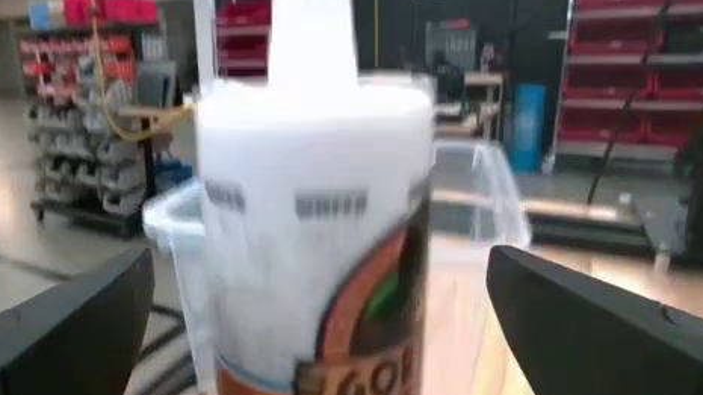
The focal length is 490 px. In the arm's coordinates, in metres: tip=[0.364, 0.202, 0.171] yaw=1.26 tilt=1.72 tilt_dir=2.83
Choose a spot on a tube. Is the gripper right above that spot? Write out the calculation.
Tube: pixel (315, 242)
Going straight down, the gripper lands at: (325, 271)
Offset right in the picture: about -0.003 m
Offset up in the picture: about -0.023 m, after correcting for the viewing angle (in raw pixels, the point is above the landing spot)
Picture right, in the arm's axes = (cos(yaw), sin(yaw)) = (cos(1.26), sin(1.26)) = (0.306, 0.952)
Picture up, in the arm's axes = (-sin(yaw), cos(yaw)) = (-0.952, 0.306)
Move = offset right * picture right + offset up * picture up = -0.003 * (0.306, 0.952) + (-0.023) * (-0.952, 0.306) = (0.021, -0.010) m
Goal = tip + move = (0.364, 0.202) + (0.021, -0.010) = (0.385, 0.192) m
Length of the move = sqrt(0.021^2 + (-0.010)^2) = 0.023 m
Lined up (within 0.02 m)? 0.023 >= 0.02, so no
